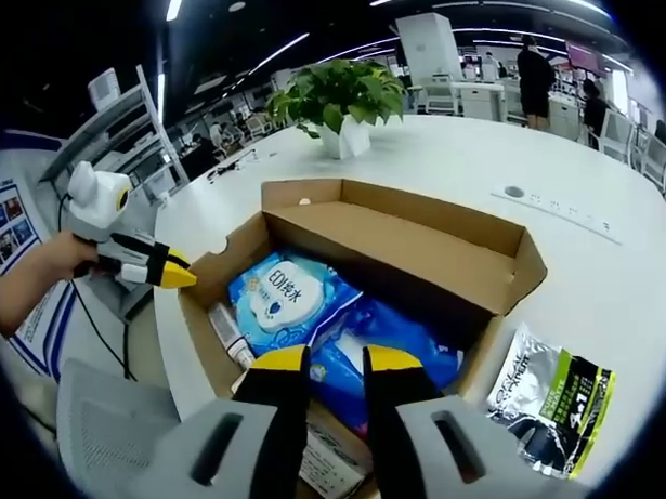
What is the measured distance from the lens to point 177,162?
1.591 m

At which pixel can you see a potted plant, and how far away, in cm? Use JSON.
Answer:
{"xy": [340, 94], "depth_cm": 45.9}

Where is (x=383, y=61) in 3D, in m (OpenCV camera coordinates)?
(1.234, -4.612, 4.073)

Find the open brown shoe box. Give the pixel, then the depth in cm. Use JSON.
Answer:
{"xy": [421, 246], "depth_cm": 21.5}

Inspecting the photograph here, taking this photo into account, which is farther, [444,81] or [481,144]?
[444,81]

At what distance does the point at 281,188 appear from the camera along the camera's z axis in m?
0.311

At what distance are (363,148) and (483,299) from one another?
59.2 cm

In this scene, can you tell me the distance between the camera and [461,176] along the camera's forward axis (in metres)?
0.385

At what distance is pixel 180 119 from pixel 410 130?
21.692ft

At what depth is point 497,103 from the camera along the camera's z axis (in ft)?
6.100

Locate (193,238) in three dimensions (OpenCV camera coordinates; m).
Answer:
(-0.382, -0.029, 0.542)

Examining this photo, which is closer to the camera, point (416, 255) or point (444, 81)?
point (416, 255)

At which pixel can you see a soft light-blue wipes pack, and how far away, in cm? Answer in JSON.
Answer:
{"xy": [281, 300], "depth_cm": 22.1}

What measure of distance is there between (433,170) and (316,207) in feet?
0.918

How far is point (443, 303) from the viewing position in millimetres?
137

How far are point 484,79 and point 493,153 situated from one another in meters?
5.031

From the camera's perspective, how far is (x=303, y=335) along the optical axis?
17.8 cm

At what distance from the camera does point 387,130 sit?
0.767 metres

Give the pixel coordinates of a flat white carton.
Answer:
(329,462)

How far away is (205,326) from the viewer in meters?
0.220

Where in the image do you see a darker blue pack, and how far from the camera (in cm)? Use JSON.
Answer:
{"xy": [410, 338], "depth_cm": 14.7}

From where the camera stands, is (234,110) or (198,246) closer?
(198,246)
